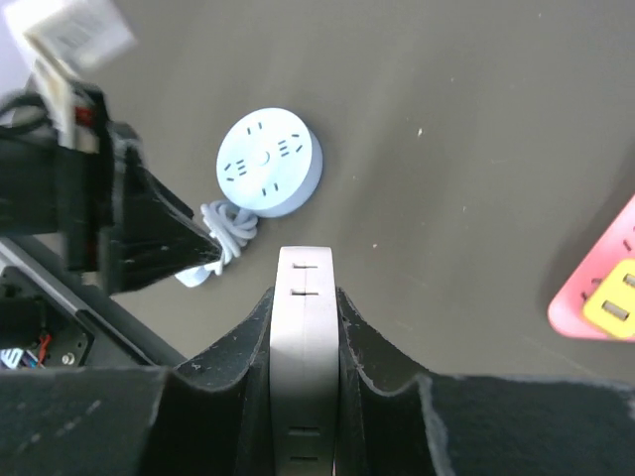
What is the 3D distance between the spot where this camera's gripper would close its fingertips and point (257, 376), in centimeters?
7.9

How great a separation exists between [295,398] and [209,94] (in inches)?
16.65

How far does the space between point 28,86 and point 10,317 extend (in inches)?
16.12

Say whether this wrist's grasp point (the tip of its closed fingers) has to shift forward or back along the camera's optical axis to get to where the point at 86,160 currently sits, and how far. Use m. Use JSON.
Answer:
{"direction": "forward", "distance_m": 0.054}

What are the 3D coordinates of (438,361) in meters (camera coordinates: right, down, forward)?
(0.097, 0.097, 0.313)

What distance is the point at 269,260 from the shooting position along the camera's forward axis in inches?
15.12

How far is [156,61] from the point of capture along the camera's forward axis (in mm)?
481

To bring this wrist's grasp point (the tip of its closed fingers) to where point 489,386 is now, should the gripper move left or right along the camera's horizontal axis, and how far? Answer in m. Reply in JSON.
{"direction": "right", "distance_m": 0.019}

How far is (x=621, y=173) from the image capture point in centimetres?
27.9

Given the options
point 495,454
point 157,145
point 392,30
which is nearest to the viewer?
point 495,454

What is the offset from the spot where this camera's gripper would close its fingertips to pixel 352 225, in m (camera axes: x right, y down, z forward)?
(0.036, -0.034, 0.206)

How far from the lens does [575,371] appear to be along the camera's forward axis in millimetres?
275

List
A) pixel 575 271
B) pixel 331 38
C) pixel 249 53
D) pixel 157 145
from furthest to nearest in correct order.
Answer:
pixel 157 145, pixel 249 53, pixel 331 38, pixel 575 271

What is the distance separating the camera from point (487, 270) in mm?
306

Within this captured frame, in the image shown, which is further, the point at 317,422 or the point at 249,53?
the point at 249,53

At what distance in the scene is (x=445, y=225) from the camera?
323mm

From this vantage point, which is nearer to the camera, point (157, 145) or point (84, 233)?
point (84, 233)

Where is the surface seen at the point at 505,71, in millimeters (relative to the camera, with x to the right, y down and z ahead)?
(156, -140, 319)

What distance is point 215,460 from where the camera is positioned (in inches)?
1.77

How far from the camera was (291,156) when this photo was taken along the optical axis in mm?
353

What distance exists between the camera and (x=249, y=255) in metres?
0.394

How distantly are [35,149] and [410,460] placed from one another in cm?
23.8

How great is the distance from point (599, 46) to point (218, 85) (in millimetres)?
358

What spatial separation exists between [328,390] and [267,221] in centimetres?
31.2

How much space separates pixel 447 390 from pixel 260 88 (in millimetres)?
425

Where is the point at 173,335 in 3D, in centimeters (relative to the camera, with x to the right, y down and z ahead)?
(-15.6, 10.2, 42.0)

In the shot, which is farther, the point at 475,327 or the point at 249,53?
the point at 249,53
